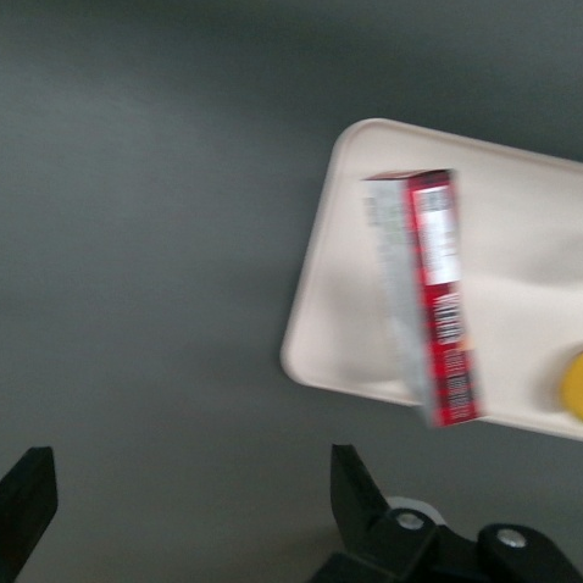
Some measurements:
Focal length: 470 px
Distance from the claw tips to the red cookie box @ (440, 296) is estimated at 0.236 meters.
The tray @ (337, 333) sits 0.344 meters from the gripper's fingertips.
